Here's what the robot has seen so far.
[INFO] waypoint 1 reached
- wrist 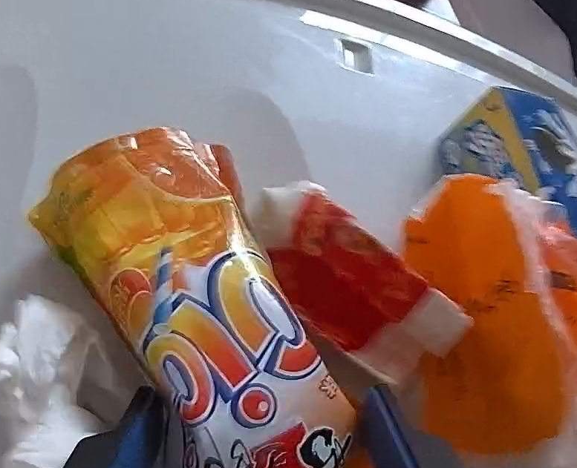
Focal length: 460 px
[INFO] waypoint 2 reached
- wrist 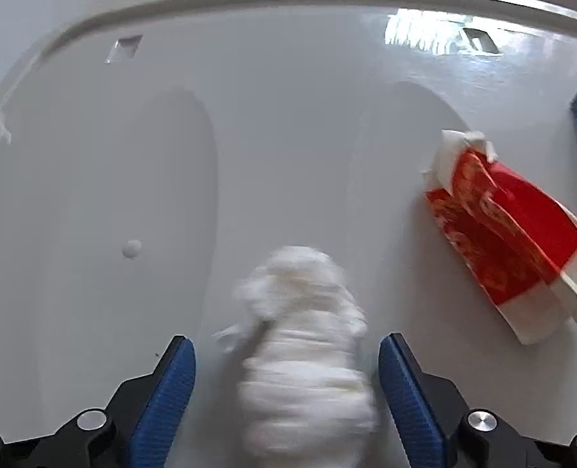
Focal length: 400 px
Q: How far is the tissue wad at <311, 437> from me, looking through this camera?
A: Approximately 0.092m.
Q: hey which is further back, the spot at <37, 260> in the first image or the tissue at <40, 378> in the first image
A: The spot at <37, 260> in the first image.
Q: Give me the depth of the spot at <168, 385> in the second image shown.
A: Approximately 0.093m.
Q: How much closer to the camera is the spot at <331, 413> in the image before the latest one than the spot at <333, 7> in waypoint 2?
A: 0.149m.
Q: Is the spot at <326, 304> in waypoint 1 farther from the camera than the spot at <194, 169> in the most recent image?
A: No.
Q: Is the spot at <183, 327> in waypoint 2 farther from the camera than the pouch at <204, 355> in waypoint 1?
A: Yes.
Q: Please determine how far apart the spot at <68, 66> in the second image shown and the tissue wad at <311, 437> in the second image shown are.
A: Approximately 0.283m.
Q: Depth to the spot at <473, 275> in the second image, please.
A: Approximately 0.137m.
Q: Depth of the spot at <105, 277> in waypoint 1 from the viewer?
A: Approximately 0.112m.
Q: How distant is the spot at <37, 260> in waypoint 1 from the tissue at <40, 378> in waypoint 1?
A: Approximately 0.055m.
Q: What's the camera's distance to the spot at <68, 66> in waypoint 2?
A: Approximately 0.238m.
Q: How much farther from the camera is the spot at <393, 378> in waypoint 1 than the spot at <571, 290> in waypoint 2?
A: 0.038m.
